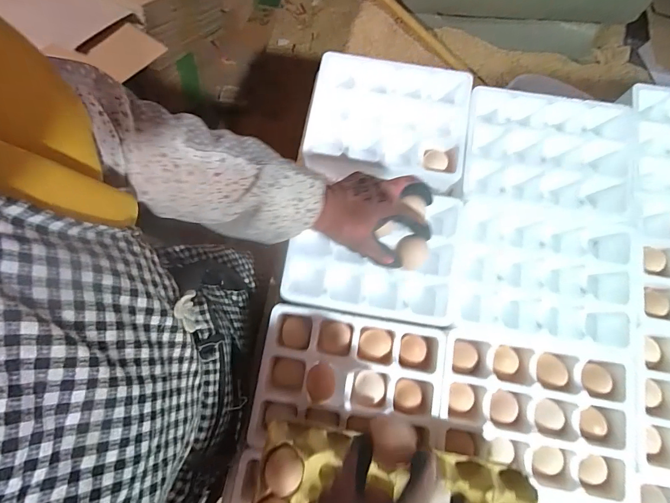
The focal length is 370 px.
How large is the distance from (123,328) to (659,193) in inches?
28.60

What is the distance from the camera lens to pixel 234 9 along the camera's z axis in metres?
1.084

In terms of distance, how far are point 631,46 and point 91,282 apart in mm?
1971

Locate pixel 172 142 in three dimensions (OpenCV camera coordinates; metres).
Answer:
(-0.144, -0.096, 0.324)

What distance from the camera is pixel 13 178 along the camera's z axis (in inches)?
7.42

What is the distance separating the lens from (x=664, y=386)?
0.498 metres

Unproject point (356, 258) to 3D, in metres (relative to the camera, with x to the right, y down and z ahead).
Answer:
(0.031, 0.009, 0.525)

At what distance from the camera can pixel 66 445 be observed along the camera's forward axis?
0.186 m

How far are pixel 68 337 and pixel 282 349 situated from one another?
0.340m

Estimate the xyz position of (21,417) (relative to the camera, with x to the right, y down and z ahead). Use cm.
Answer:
(-14.0, 7.4, 16.4)

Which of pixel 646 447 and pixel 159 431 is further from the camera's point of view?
pixel 646 447

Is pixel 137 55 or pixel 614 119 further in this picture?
pixel 137 55

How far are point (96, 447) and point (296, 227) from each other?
0.242 meters

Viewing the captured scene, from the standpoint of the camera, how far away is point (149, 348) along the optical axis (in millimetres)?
246

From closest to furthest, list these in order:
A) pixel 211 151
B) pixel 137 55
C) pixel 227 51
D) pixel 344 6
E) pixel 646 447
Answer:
pixel 211 151, pixel 646 447, pixel 137 55, pixel 227 51, pixel 344 6

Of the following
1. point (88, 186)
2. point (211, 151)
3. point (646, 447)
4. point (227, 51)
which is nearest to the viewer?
point (88, 186)

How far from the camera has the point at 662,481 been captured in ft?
1.517

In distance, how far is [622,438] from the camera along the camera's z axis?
1.539ft

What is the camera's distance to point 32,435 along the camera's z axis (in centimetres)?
16.9

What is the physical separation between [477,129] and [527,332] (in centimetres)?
32.7

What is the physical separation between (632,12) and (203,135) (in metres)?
1.590

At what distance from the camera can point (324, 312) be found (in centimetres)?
50.7
